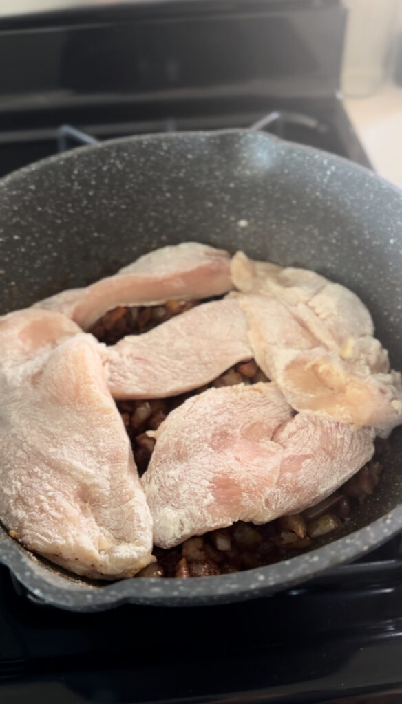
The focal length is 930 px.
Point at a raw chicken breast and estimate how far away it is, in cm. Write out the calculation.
Location: (243, 461)
Endpoints: (144, 485), (372, 434)
Size in pixels = sqrt((372 - 144)**2 + (485 - 434)**2) = 234 px
Actual size ~ 13.0 cm
Distance from the camera = focal length * actual size / size in pixels = 930 * 13.0 / 234 = 51.7 cm
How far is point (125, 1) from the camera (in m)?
0.684
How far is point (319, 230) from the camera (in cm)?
60.8
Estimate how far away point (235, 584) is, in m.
0.409
